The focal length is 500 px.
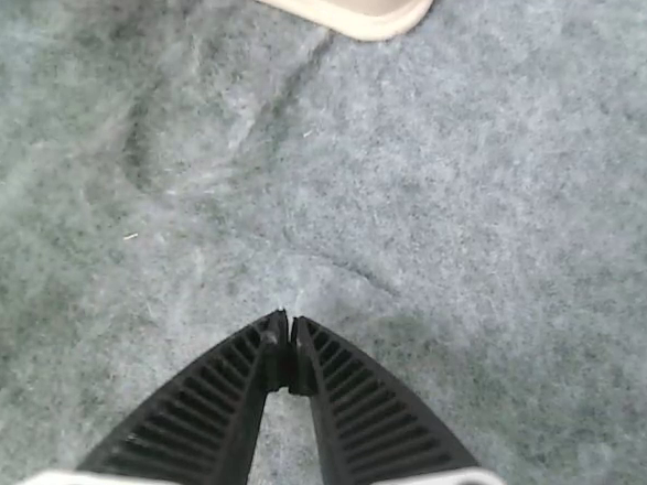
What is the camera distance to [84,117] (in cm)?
16.5

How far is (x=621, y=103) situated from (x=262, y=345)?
0.122 metres

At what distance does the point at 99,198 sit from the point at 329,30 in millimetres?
91

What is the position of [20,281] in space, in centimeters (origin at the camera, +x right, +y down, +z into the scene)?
(-9.4, 1.2, 15.4)

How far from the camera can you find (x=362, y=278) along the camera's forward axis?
143 millimetres

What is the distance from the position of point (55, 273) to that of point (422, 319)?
11.2cm

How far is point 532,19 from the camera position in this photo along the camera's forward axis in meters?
0.155

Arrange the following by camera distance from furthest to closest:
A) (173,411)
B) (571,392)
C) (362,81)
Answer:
(362,81)
(571,392)
(173,411)

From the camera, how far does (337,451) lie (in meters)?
0.085

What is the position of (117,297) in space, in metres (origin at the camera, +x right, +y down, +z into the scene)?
(-0.062, 0.016, 0.149)

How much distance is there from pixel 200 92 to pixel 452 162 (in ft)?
0.273

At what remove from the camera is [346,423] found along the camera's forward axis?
9.1cm

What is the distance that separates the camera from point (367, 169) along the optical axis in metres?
0.151

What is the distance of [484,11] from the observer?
0.158 m

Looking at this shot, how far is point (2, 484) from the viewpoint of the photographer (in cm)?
14.0

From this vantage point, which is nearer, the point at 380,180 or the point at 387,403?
the point at 387,403

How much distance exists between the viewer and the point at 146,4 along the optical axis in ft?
0.565

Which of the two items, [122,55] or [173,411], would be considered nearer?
[173,411]

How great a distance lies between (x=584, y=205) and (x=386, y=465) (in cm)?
9.8

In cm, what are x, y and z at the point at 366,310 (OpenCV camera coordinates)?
(1.2, 1.9, 14.1)

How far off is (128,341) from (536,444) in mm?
115

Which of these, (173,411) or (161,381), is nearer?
(173,411)

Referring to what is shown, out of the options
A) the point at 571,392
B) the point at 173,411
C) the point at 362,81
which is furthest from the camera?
the point at 362,81
